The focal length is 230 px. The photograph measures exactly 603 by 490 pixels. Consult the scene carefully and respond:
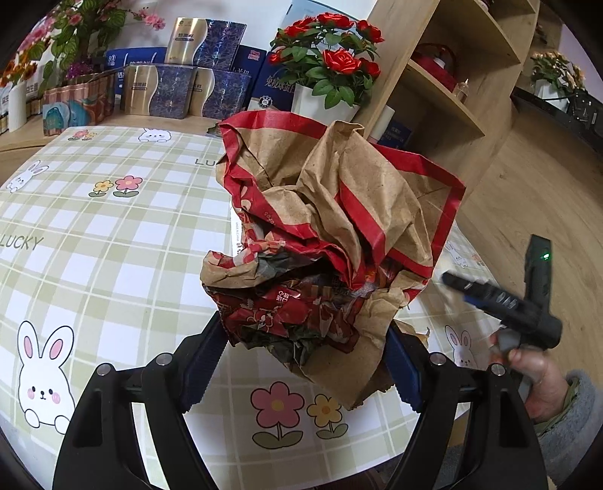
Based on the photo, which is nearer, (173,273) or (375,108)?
(173,273)

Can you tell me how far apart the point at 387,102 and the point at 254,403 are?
100.7 cm

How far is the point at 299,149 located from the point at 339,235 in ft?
0.149

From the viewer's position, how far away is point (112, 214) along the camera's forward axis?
7.92 inches

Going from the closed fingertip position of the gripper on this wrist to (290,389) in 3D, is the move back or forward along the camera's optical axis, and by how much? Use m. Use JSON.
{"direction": "forward", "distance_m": 0.028}

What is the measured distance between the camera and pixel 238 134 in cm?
9.4

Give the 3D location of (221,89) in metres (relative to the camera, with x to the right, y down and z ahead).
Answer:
(-0.235, -0.482, 0.543)

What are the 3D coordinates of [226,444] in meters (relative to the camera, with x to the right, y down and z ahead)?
(-0.050, 0.132, 0.111)

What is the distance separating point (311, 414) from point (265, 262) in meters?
0.137

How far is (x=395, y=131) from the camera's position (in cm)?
78.8

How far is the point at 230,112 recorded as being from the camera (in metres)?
0.609

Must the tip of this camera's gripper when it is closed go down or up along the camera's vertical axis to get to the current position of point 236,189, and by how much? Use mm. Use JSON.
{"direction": "up", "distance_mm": 61}

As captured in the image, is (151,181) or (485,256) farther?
(485,256)

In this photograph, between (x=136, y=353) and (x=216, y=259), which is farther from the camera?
(x=136, y=353)

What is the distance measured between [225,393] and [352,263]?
131 millimetres

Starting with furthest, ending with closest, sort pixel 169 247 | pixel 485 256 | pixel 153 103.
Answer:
pixel 485 256 → pixel 153 103 → pixel 169 247

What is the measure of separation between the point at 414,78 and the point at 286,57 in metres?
0.373

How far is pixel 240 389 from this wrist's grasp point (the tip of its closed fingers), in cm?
8.2

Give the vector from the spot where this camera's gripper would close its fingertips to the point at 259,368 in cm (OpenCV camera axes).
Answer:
(-3.1, 5.7, 3.3)

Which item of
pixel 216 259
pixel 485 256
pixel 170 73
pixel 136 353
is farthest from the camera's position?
pixel 485 256

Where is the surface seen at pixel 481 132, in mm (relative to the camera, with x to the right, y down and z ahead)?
(621, -405, 535)

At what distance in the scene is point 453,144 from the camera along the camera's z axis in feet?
2.159

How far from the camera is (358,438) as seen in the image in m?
0.141

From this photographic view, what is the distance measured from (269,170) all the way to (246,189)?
0.016 metres

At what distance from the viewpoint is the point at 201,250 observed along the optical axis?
22.2 cm

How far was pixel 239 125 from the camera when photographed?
0.304ft

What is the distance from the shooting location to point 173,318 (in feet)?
0.533
